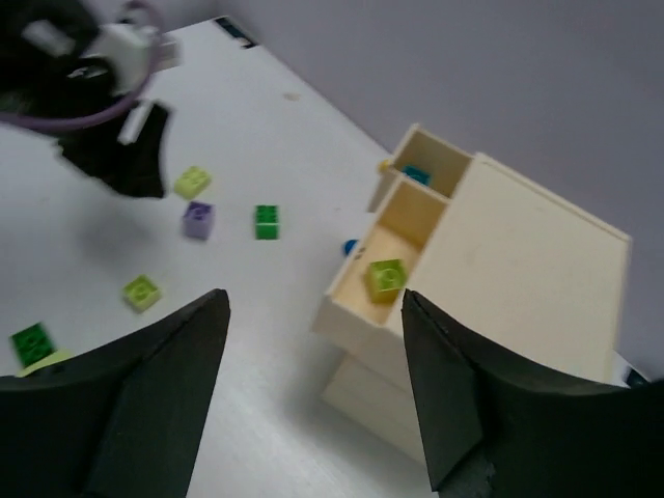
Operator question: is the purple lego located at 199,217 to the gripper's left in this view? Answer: Yes.
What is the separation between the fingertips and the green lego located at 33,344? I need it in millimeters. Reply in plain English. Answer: Measured from the fingertips, the green lego located at 33,344 is 431 mm away.
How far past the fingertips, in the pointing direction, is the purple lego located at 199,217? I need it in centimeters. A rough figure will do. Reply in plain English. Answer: Along the tool axis, the purple lego located at 199,217 sits beyond the tool tip by 29 cm.
